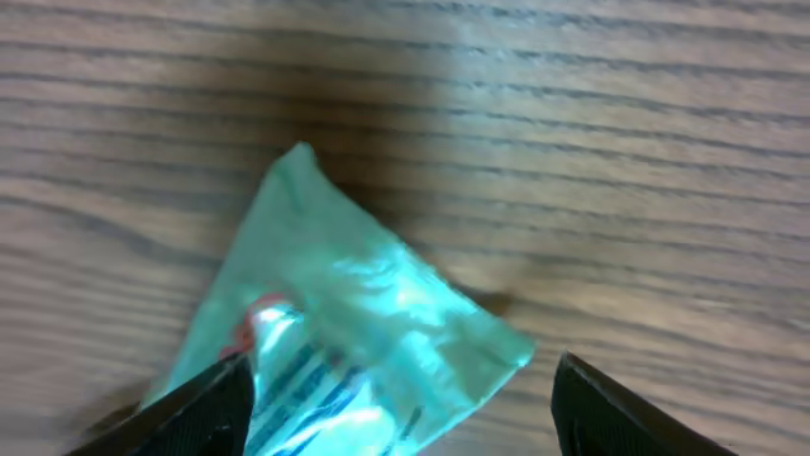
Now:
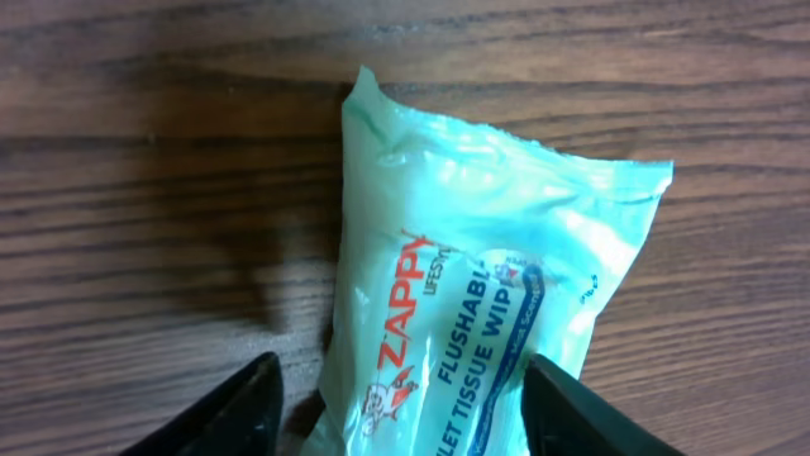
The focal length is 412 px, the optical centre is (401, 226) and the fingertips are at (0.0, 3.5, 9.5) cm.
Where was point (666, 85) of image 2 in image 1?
[706, 342]
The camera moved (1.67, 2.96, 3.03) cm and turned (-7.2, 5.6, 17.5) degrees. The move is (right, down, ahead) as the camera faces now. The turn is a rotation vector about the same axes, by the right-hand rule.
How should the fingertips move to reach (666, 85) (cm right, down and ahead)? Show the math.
Match in image 1: (706, 342)
Lens distortion: small
With the camera's turn undone = (706, 342) rotated by (7.2, -5.6, -17.5) degrees = (656, 200)
Parallax in y = 200 - 85 = 115 px
Pixels from centre = 200 - 226 = -26 px
Depth = (focal length · move down - pixels from centre · move ahead) / parallax = (412 · 2.96 - (-26) · 3.03) / 115 = (1219.52 - (-78.78)) / 115 = 1298.3 / 115 = 11.3 cm
Right of the camera = (x - centre x) · depth / focal length = (666 - 401) · 11.3 / 412 = 7.3 cm
Down from the camera = (y - centre y) · depth / focal length = (85 - 226) · 11.3 / 412 = -3.9 cm
From the fingertips = (right, down, depth) - fingertips = (7.3, -3.9, 11.3) - (0.0, 3.5, 9.5) = (7.3, -7.4, 1.8) cm
Is that point where the fingertips would close? no
